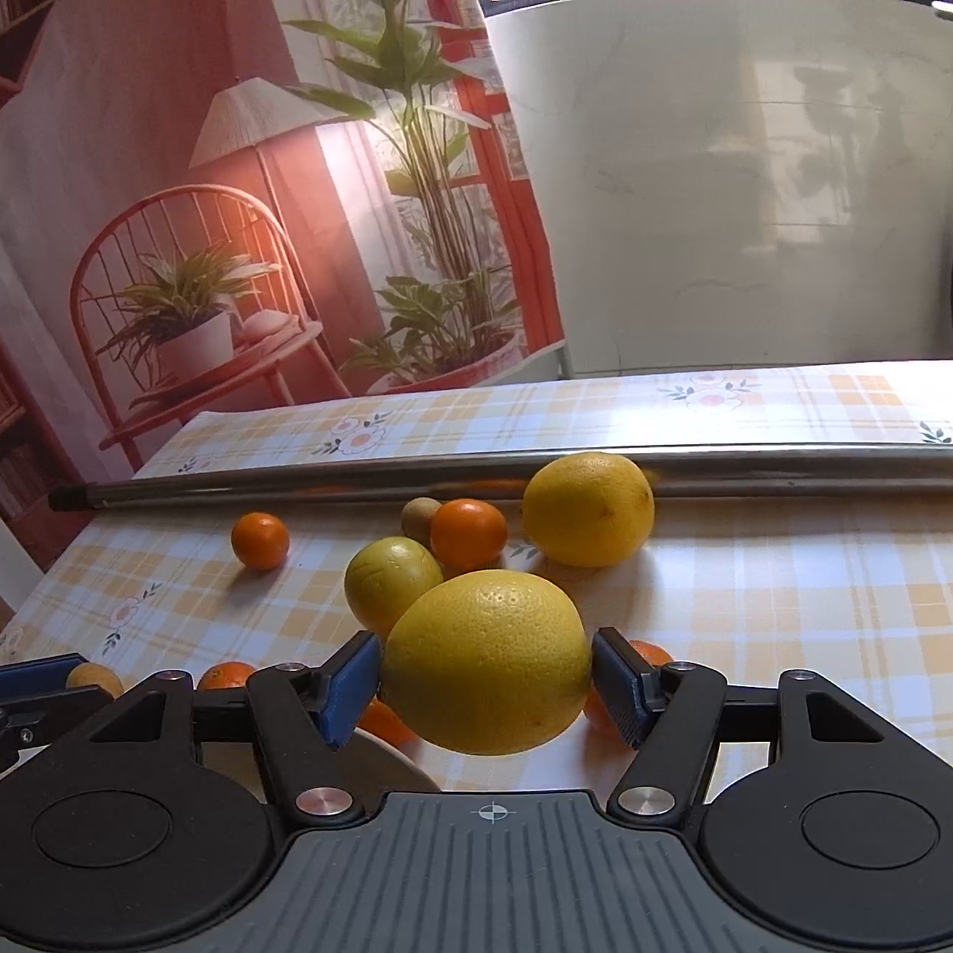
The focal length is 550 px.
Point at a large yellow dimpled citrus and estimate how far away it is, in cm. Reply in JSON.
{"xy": [487, 664], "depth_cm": 12.3}
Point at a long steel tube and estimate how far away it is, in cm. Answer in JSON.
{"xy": [806, 466], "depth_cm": 24.2}
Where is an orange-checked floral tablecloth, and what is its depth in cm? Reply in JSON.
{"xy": [842, 587], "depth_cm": 20.6}
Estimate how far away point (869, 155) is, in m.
0.82
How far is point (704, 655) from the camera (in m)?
0.21
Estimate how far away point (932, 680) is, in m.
0.16
